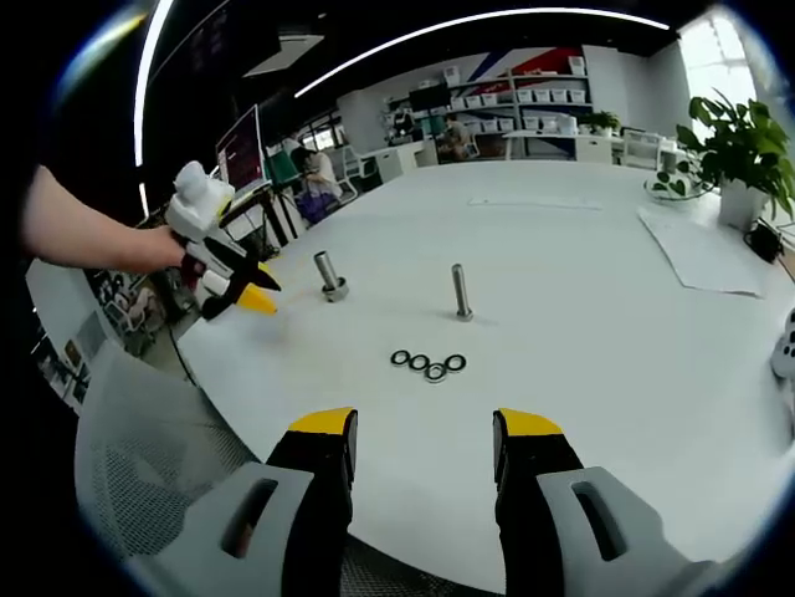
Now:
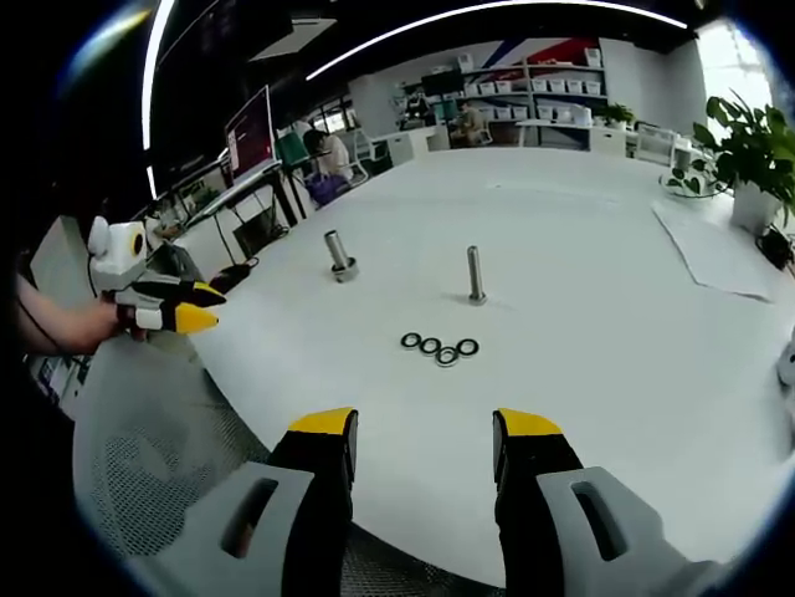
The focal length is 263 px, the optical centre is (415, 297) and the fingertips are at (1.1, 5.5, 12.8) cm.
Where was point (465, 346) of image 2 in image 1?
[453, 361]
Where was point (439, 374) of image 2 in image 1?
[428, 390]
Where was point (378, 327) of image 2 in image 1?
[369, 346]
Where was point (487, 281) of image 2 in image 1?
[472, 298]
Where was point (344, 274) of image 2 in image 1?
[335, 294]
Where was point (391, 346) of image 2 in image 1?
[382, 364]
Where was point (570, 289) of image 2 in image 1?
[556, 300]
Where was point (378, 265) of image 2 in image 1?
[368, 284]
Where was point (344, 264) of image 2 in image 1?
[334, 284]
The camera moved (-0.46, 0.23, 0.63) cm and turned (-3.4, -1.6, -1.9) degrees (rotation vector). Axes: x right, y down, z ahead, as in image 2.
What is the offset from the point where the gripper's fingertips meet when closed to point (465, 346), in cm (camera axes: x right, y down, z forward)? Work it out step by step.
Match in image 1: (453, 361)
Lens distortion: small
Corrected for the turn = (453, 361) rotated by (3.4, 1.6, 1.9) degrees = (458, 346)
Disparity in x = 458 - 465 = -7 px, too small to triangulate
Depth ~ 22.1 cm
Right of the camera = (x - centre x) * depth / focal length = (465 - 415) * 22.1 / 263 = 4.2 cm
Down from the camera = (y - centre y) * depth / focal length = (346 - 297) * 22.1 / 263 = 4.1 cm
From the fingertips = (right, down, depth) - fingertips = (4.2, 4.1, 22.1) - (1.1, 5.5, 12.8) = (3.1, -1.4, 9.3) cm
Between the fingers? no
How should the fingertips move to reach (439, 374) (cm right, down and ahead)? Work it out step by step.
Match in image 1: (428, 390)
Lens distortion: small
Corrected for the turn = (428, 390) rotated by (3.4, 1.6, 1.9) degrees = (432, 373)
Disparity in x = 432 - 439 = -7 px, too small to triangulate
Depth ~ 20.4 cm
Right of the camera ~ 1.9 cm
Down from the camera ~ 6.2 cm
From the fingertips = (right, down, depth) - fingertips = (1.9, 6.2, 20.4) - (1.1, 5.5, 12.8) = (0.8, 0.7, 7.6) cm
Between the fingers? no
